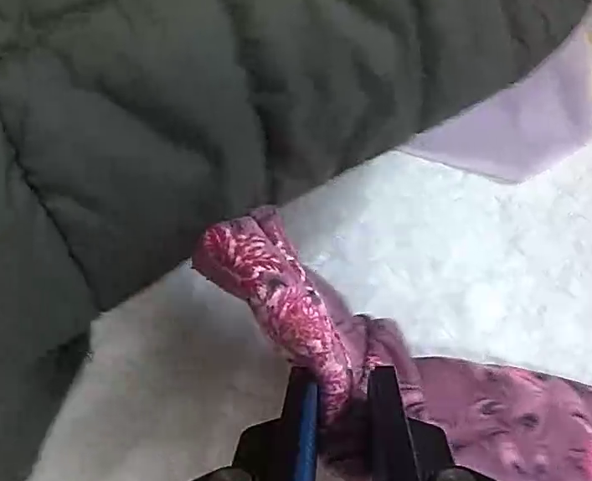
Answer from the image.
**What's the 3D distance the spot at column 49, row 112 to the spot at column 496, row 39?**
0.165 metres

**What's the depth of the spot at column 95, row 354 in this frame?**
0.208 metres

**Check: the spot at column 49, row 112 nearer than 0.2 metres to camera? Reply YES or NO.**
YES

**depth of the spot at column 415, row 197**
0.262 metres

